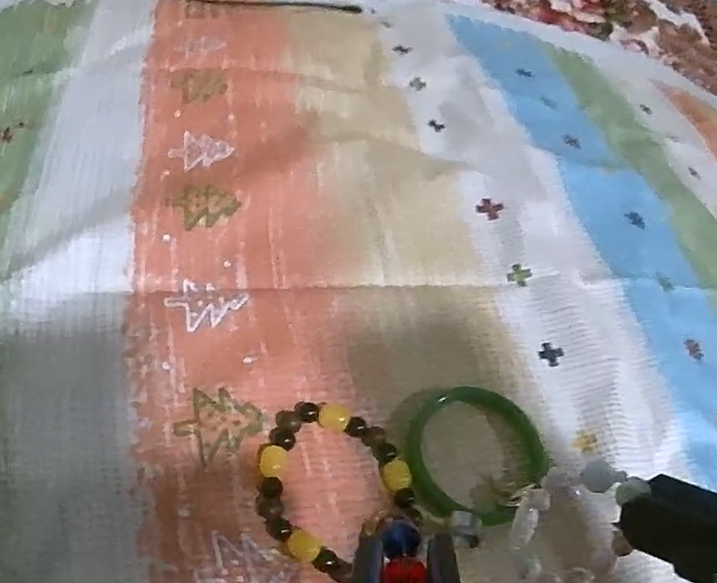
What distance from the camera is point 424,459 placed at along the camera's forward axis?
10.33 inches

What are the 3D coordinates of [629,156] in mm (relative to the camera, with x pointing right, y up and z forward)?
(268, 149, 523)

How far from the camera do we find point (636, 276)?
0.389 meters

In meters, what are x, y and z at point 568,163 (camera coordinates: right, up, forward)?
(0.175, 0.116, 0.457)

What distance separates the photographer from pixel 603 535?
0.251 metres

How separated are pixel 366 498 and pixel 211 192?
0.202 m

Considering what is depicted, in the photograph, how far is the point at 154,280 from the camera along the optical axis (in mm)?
289

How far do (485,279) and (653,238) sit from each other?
188 millimetres

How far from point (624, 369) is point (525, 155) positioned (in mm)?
202

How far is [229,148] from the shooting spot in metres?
0.374

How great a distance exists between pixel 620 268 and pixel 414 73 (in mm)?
258

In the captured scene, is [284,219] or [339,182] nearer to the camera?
[284,219]

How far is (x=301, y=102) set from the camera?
0.427 metres

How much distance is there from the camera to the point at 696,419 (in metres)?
0.323

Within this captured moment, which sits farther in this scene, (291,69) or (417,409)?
(291,69)

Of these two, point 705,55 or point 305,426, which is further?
point 705,55

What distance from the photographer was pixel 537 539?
24.8 cm
